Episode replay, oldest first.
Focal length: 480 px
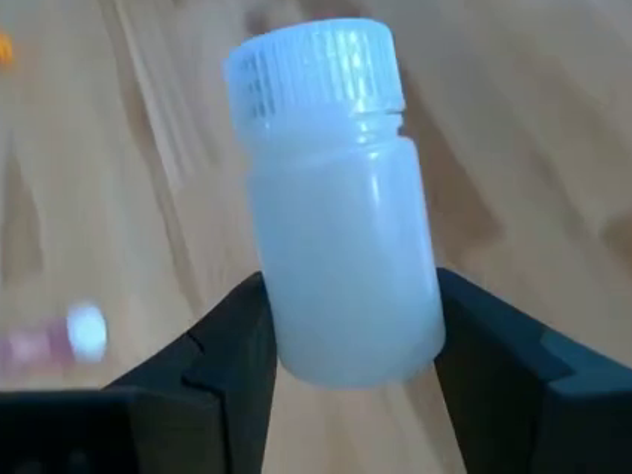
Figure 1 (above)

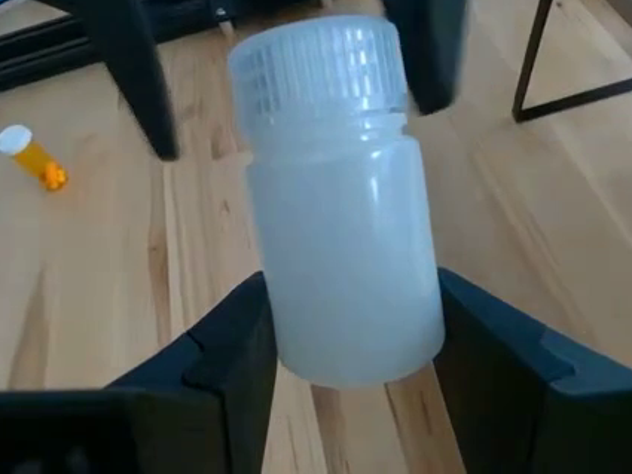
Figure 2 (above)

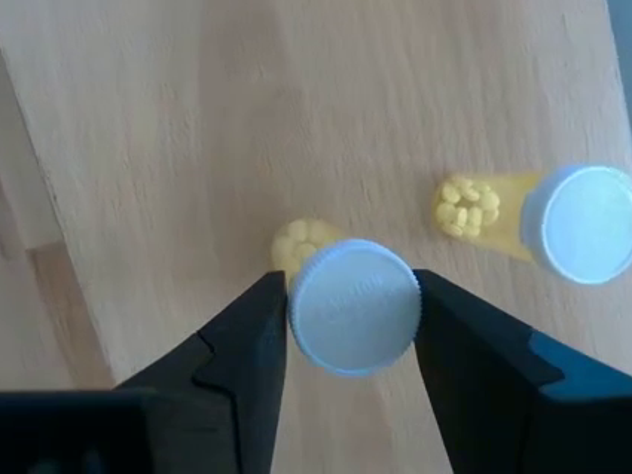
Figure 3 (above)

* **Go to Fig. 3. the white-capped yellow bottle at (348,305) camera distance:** 9.5 cm
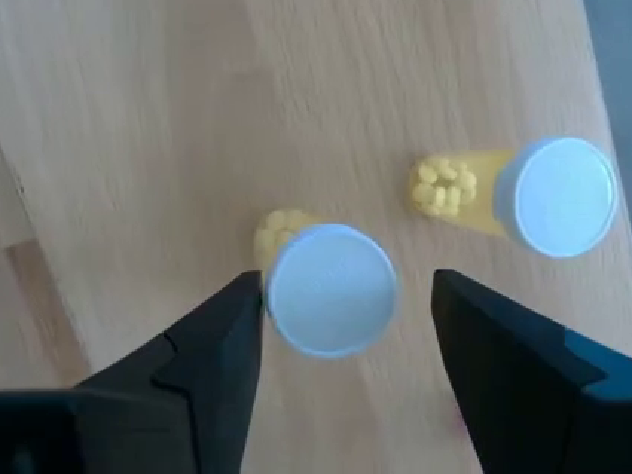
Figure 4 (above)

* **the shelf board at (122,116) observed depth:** 14.2 cm
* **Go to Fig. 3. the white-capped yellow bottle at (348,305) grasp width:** 2.8 cm
